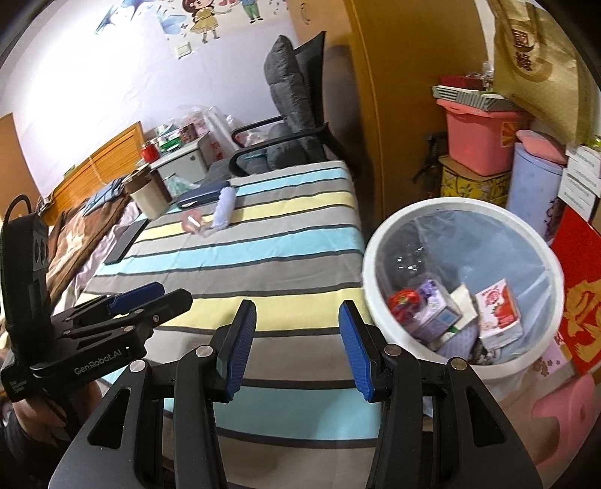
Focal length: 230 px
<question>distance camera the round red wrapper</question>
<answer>Somewhere near 20.6 cm.</answer>
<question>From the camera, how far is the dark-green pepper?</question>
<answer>No dark-green pepper in view, so I can't say.</answer>
